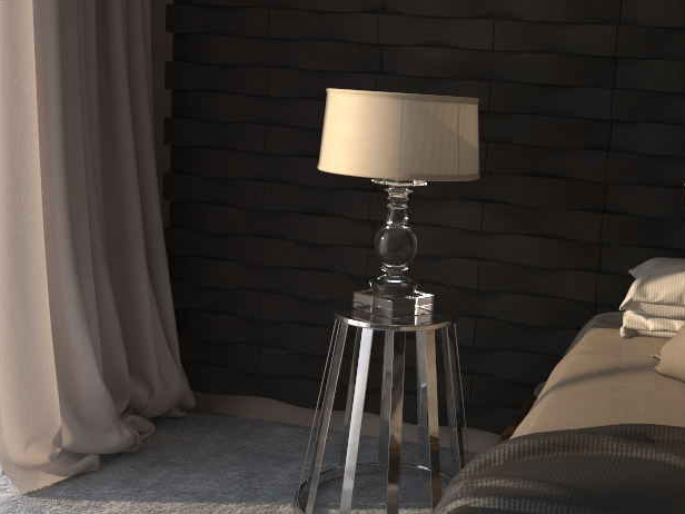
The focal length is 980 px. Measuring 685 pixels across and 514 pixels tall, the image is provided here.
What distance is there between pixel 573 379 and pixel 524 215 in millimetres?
968

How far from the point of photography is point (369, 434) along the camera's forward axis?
3595 mm

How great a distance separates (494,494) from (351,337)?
1.95 m

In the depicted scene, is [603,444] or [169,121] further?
[169,121]

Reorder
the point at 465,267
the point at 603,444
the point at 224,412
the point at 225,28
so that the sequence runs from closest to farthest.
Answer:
the point at 603,444 → the point at 465,267 → the point at 225,28 → the point at 224,412

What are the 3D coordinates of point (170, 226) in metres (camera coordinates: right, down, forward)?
(-0.62, -0.11, 3.73)

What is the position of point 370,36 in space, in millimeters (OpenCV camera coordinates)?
(97, -741, 3293)

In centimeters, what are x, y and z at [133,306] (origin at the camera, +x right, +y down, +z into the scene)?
(-69, 17, 346)

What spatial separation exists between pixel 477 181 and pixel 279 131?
72 centimetres

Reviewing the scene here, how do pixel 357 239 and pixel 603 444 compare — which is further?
pixel 357 239

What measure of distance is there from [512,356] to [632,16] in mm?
1184

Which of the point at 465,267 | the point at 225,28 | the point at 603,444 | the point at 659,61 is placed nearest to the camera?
the point at 603,444

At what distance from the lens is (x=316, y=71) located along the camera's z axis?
3422mm

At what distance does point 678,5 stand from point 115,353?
2128mm

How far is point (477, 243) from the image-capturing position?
10.8 ft

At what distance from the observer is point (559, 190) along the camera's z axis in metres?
3.12

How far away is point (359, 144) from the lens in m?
2.62

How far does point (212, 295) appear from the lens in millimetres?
3704

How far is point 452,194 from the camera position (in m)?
3.27

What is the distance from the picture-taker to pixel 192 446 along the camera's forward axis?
137 inches

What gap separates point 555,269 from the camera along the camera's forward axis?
3.19m

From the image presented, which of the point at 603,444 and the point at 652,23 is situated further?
the point at 652,23

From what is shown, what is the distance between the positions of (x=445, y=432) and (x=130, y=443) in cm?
105
